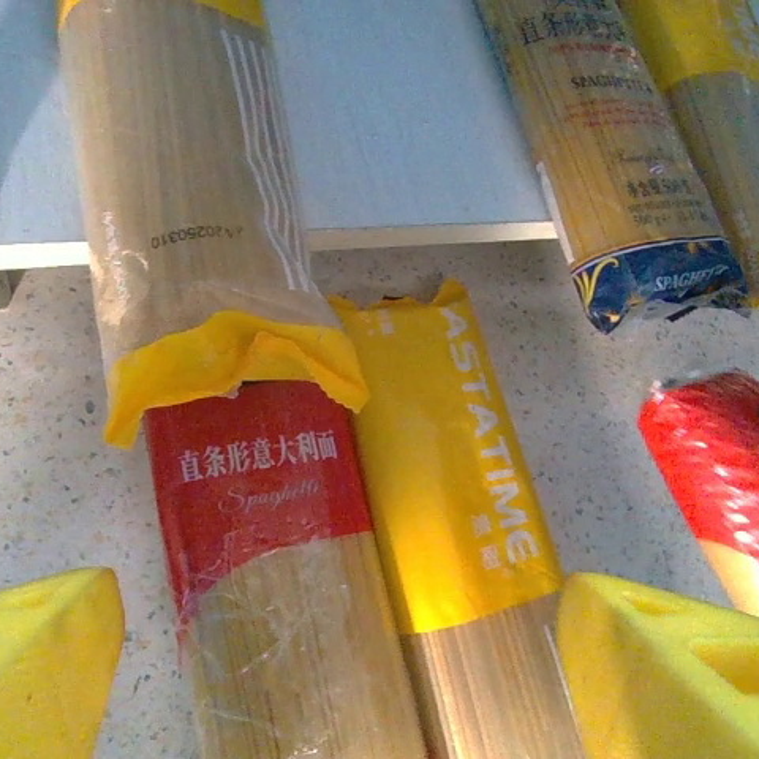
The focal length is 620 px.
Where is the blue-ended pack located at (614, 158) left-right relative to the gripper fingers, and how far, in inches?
right by 4.6 in
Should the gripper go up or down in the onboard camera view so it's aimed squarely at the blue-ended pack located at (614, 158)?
up
